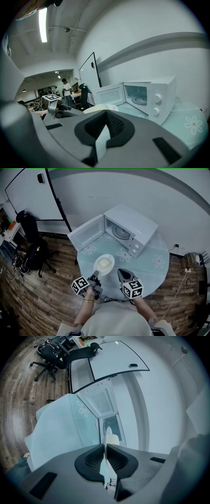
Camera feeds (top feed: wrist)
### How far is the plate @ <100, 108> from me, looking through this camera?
20.5 cm

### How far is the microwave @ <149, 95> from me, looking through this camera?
24.7 cm

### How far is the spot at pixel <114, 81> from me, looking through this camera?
107.2 cm

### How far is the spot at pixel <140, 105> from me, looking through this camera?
36.8 cm

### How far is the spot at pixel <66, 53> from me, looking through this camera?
212.5 cm

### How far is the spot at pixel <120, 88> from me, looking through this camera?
54.3 cm

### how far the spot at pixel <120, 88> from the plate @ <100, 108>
39.1 cm

